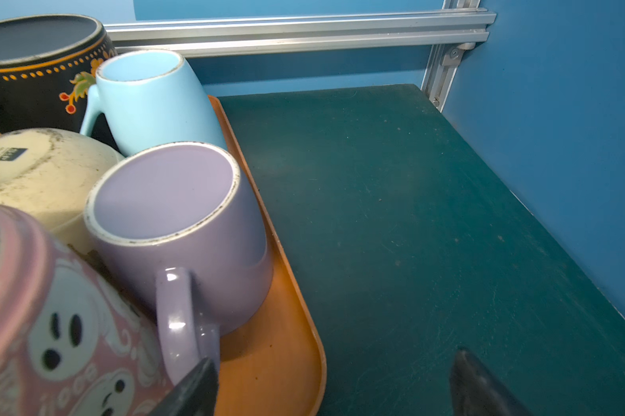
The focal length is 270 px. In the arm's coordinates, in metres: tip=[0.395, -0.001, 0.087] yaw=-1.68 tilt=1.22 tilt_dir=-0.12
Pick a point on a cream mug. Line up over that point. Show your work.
Cream mug: at (20, 165)
Where the gripper would land: (315, 409)
Offset right in the picture: about -0.156 m
Offset up in the picture: about 0.087 m
Picture right, in the arm's axes = (cos(yaw), sin(yaw)) = (cos(-1.68), sin(-1.68)) = (-0.109, -0.994)
Picture up, in the arm's axes = (-sin(yaw), cos(yaw)) = (0.994, -0.109)
Move = offset right * picture right + offset up * picture up = -0.156 * (-0.109, -0.994) + 0.087 * (0.994, -0.109) = (0.103, 0.146) m
Target = tip + move = (0.395, -0.001) + (0.103, 0.146) = (0.498, 0.145) m
Distance to move = sqrt(0.103^2 + 0.146^2) = 0.179 m
Lined up before the move (within 0.02 m)? 0.179 >= 0.02, so no
